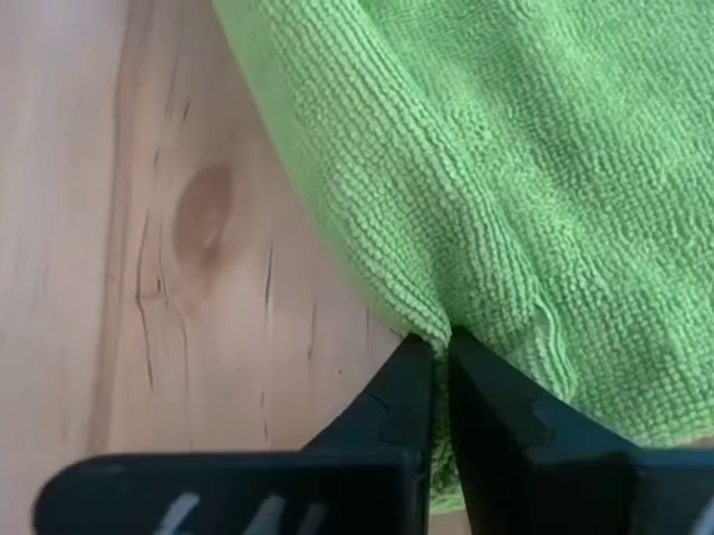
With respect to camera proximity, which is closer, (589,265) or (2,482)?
(589,265)

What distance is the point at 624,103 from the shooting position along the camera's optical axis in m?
0.115

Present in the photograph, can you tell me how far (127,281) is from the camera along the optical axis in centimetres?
13.3

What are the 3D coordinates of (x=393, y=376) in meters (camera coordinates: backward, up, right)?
(-0.080, -0.018, 0.006)

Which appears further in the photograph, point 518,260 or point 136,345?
point 136,345

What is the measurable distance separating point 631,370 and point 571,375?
0.040 ft

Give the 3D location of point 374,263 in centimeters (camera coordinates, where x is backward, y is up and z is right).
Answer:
(-10.8, 0.1, 0.4)

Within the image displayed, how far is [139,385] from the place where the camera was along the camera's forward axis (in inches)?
4.97

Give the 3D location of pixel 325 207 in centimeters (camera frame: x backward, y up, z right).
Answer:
(-11.5, 1.4, -0.7)

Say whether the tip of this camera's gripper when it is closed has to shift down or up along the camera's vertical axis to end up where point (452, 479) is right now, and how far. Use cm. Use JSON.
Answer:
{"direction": "down", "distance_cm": 2.4}

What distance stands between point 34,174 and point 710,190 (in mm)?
180

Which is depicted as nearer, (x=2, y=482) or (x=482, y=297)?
(x=482, y=297)

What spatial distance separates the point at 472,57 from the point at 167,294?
0.338 feet

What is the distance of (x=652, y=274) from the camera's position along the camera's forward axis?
0.102 meters

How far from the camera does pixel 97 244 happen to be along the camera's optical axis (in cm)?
13.7

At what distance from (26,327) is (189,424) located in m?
0.055

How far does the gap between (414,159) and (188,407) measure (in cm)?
8.2

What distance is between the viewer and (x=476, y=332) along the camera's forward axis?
10.4 cm

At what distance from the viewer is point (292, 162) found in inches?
4.80

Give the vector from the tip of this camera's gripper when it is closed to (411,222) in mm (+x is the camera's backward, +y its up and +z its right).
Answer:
(0, 29, -6)

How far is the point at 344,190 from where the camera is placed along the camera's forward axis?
112 mm

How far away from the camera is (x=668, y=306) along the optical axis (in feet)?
0.323

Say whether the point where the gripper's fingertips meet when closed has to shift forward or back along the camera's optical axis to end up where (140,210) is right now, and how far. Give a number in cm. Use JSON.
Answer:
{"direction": "forward", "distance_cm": 2.9}

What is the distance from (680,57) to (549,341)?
8.2cm

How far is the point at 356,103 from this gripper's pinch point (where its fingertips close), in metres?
0.060
